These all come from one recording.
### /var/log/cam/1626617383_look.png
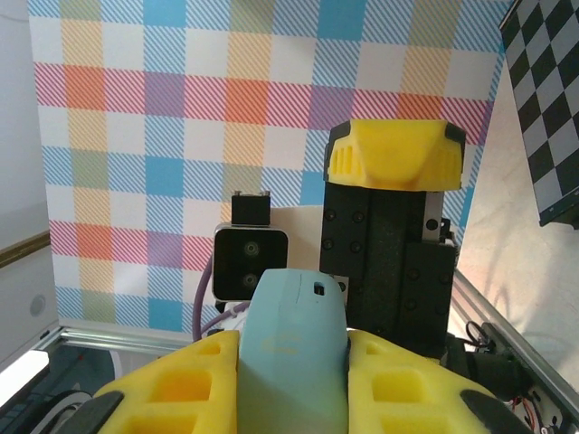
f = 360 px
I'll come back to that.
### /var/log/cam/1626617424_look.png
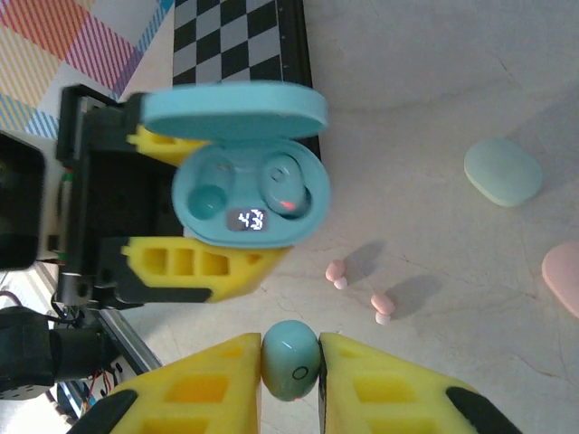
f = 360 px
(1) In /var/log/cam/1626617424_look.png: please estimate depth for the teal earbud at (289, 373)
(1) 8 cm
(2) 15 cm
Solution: 1
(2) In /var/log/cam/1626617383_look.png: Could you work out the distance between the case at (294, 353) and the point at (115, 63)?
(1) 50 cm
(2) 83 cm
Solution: 2
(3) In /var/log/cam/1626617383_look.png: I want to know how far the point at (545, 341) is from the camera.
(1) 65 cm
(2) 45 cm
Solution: 2
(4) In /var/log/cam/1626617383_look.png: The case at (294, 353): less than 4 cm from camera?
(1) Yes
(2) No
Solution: 2
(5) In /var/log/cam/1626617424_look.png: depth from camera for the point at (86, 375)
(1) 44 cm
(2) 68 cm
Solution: 1
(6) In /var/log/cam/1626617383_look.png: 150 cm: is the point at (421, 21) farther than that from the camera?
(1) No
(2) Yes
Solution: 1
